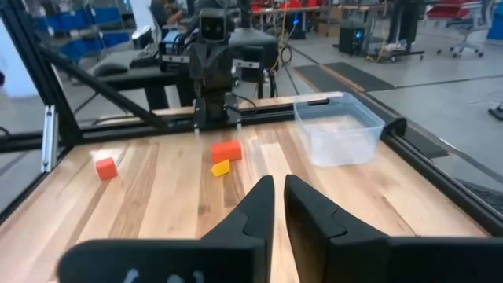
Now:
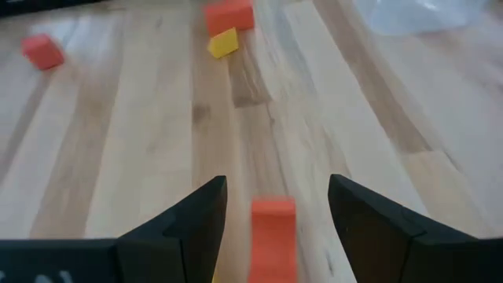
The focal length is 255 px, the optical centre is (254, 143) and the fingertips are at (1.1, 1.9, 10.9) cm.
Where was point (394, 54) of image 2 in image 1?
[324, 178]
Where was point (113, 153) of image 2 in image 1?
[145, 232]
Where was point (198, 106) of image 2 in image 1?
[202, 205]
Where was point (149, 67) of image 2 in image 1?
[172, 180]
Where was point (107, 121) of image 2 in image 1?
[143, 213]
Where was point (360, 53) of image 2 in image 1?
[305, 176]
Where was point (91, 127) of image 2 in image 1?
[132, 216]
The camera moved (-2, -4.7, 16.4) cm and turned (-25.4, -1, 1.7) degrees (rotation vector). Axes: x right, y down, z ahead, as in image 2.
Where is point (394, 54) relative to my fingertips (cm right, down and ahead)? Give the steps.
Match in image 1: (324, 178)
Lens distortion: small
Without the rotation = (324, 178) rotated by (25.4, 1, -1.7) degrees = (331, 60)
Disparity in x = 331 − 394 = -63 px
Pixels from centre = 331 − 254 = 77 px
Depth = (focal length × move right − pixels from centre × move ahead) ÷ disparity = (255 × (-2) − 77 × 16.4) ÷ (-63) = (-510 − 1262.8) ÷ (-63) = -1772.8 ÷ (-63) = 28.1 cm
Right of the camera = (x − centre x) × depth ÷ focal length = (394 − 254) × 28.1 ÷ 255 = 15.4 cm
Down from the camera = (y − centre y) × depth ÷ focal length = (54 − 143) × 28.1 ÷ 255 = -9.8 cm
From the fingertips = (right, down, depth) − fingertips = (15.4, -9.8, 28.1) − (1.1, 1.9, 10.9) = (14.3, -11.7, 17.2) cm
Would the fingertips close on that exact spot? no
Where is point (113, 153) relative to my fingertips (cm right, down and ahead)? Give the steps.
Match in image 1: (145, 232)
Lens distortion: small
Without the rotation = (145, 232) rotated by (25.4, 1, -1.7) degrees = (157, 118)
Disparity in x = 157 − 113 = 44 px
Pixels from centre = 157 − 254 = -97 px
Depth = (focal length × move right − pixels from centre × move ahead) ÷ disparity = (255 × (-2) − (-97) × 16.4) ÷ 44 = (-510 − (-1590.8)) ÷ 44 = 1080.8 ÷ 44 = 24.6 cm
Right of the camera = (x − centre x) × depth ÷ focal length = (113 − 254) × 24.6 ÷ 255 = -13.6 cm
Down from the camera = (y − centre y) × depth ÷ focal length = (153 − 143) × 24.6 ÷ 255 = 1.0 cm
From the fingertips = (right, down, depth) − fingertips = (-13.6, 1.0, 24.6) − (1.1, 1.9, 10.9) = (-14.7, -0.9, 13.7) cm
Would the fingertips close on that exact spot? no
